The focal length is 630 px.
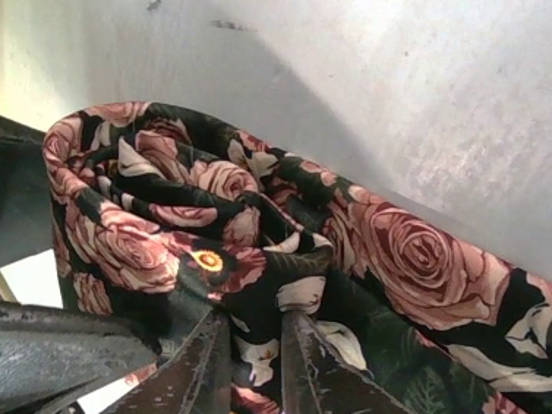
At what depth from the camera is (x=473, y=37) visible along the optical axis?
11.0 centimetres

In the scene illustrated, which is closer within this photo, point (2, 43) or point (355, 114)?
point (355, 114)

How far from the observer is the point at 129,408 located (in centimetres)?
8.5

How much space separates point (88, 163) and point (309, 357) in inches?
3.08

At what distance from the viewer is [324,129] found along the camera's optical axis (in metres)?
0.143

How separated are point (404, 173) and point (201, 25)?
7.0 centimetres

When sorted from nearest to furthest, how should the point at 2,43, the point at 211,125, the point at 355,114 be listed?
the point at 355,114 → the point at 211,125 → the point at 2,43

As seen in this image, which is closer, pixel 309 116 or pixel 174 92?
pixel 309 116

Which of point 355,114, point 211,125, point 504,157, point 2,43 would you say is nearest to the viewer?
point 504,157

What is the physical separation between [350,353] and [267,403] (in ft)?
0.072

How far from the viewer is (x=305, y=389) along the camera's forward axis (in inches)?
3.72

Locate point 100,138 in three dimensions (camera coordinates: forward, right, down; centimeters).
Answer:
(16.0, -4.5, -1.7)

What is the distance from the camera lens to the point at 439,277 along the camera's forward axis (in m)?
0.124

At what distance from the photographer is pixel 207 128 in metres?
0.164

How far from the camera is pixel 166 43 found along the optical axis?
0.179m

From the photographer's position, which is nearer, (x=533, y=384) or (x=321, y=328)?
(x=533, y=384)

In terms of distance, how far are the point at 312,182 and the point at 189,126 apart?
0.129ft

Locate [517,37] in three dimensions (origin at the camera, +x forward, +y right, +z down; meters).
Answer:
(0.104, 0.039, -0.027)

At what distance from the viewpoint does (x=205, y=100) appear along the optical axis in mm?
173

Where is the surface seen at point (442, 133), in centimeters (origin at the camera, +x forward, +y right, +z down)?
(12.0, 3.1, -1.4)

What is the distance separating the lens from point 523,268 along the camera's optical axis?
115 millimetres

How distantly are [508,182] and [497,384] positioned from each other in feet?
0.132

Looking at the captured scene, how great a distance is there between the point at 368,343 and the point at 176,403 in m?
0.064
